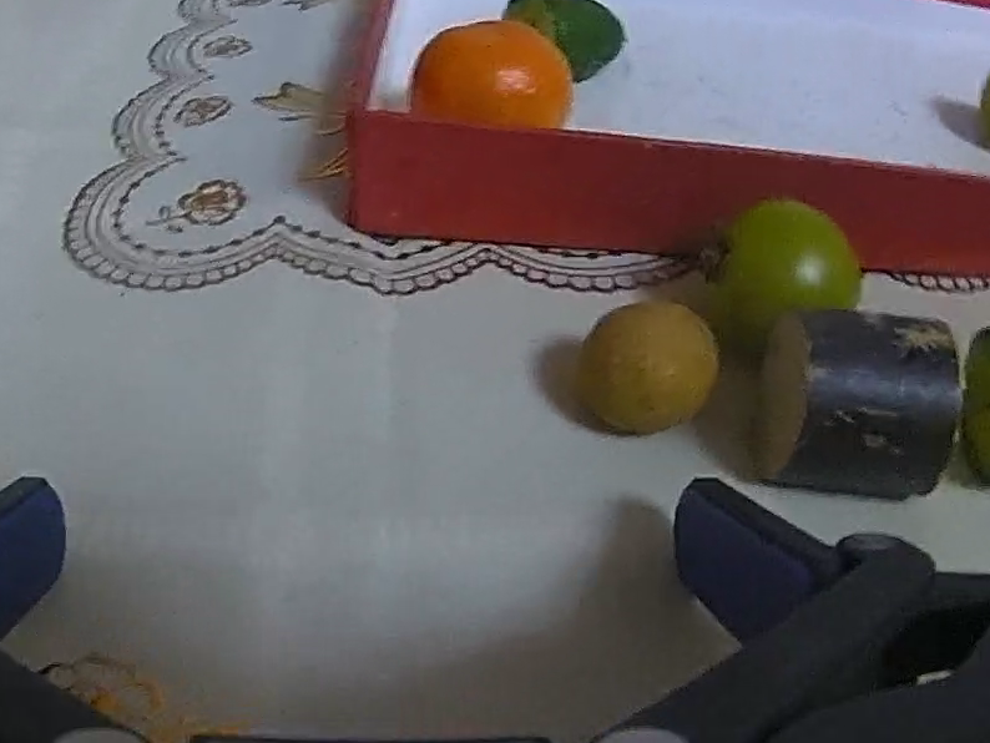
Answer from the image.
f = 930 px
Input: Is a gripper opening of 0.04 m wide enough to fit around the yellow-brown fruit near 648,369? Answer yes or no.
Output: yes
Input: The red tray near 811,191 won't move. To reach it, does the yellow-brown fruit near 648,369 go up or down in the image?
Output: up
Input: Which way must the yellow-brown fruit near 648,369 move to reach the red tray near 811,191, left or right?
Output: right
